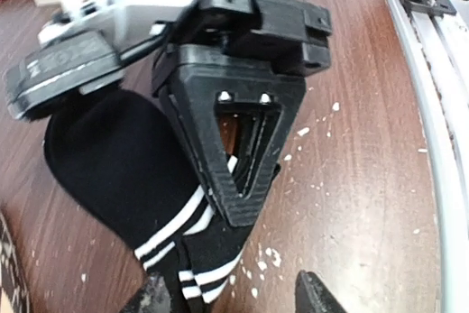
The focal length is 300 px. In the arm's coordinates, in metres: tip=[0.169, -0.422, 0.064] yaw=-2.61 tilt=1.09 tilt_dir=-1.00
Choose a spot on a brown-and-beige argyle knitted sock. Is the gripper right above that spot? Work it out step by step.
Brown-and-beige argyle knitted sock: at (0, 294)
Where the gripper would land: (240, 300)
Gap right in the picture ≈ -0.141 m
Gap up in the picture ≈ -0.017 m
Picture right, in the arm's axes = (cos(yaw), sin(yaw)) = (cos(-2.61), sin(-2.61)) = (-0.862, -0.507)
Picture up, in the arm's axes = (-sin(yaw), cos(yaw)) = (0.507, -0.862)
Move = gap right × picture right + gap up × picture up = -0.141 × (-0.862, -0.507) + (-0.017) × (0.507, -0.862) = (0.113, 0.086) m
Target = tip + move = (0.169, -0.422) + (0.113, 0.086) = (0.282, -0.336) m
Distance to move = √(0.113² + 0.086²) = 0.142 m
Lined up (within 0.02 m)? 0.142 ≥ 0.02, so no
